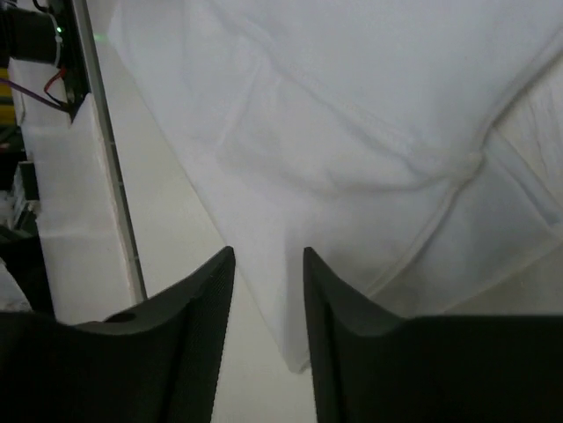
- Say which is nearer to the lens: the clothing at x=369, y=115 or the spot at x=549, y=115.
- the spot at x=549, y=115
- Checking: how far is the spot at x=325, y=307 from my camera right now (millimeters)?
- 84 millimeters
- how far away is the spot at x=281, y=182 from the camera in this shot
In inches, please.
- 7.8 inches
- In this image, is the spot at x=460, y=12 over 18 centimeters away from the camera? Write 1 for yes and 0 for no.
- 0
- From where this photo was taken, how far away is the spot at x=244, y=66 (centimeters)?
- 20.7 centimeters
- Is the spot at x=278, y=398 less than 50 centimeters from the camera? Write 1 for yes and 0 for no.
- 1
